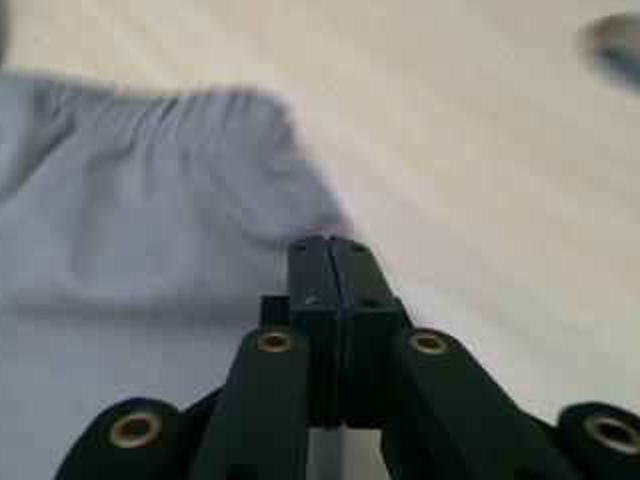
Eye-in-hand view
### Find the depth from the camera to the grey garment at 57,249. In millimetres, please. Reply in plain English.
Roughly 134 millimetres.

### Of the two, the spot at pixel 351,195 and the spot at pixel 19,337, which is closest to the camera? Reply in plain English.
It's the spot at pixel 19,337.

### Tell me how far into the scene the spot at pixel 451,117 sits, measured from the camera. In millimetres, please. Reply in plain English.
Approximately 174 millimetres.

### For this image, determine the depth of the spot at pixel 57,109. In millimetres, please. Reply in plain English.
163 millimetres from the camera.

